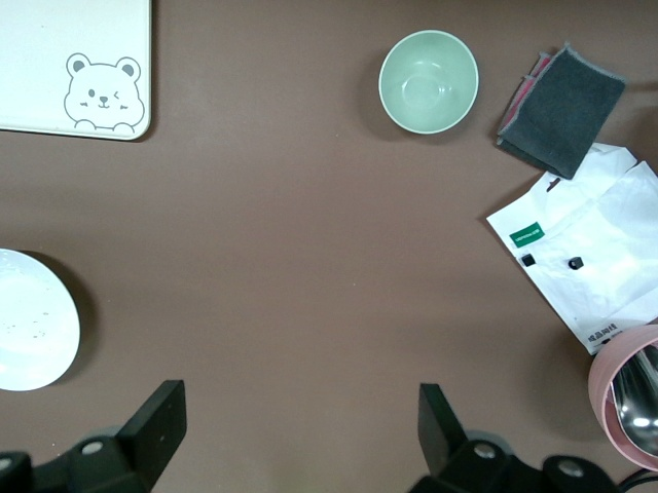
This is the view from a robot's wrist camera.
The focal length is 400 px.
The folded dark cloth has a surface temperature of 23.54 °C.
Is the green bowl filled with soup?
No, the green bowl is empty.
Identify the one closer to the camera: the spot at <556, 99> or the spot at <116, 362>.
The spot at <556, 99>
How far off is the plate at pixel <31, 333> from the spot at <556, 99>? (Unit: millimetres)
830 millimeters
How far does the plate at pixel <31, 333> lie from the point of view of this shot? (Unit: millimetres)
612 millimeters
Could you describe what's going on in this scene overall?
A brown tabletop is seen from above with household items spread around its edges, including a bowl, a round white dish, folded cloth and some white packaging. A pink container with a shiny metal utensil sits at the right, and two black gripper fingers reach in from the bottom.
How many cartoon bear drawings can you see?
There is one cartoon bear drawing.
I'm trying to tell which is farther from the camera, the spot at <492, 435> or the spot at <405, 105>.
The spot at <492, 435>
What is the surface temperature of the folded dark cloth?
The folded dark cloth has a surface temperature of 23.54 °C.
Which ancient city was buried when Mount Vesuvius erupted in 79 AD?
Pompeii was buried by the eruption of Mount Vesuvius in 79 AD.
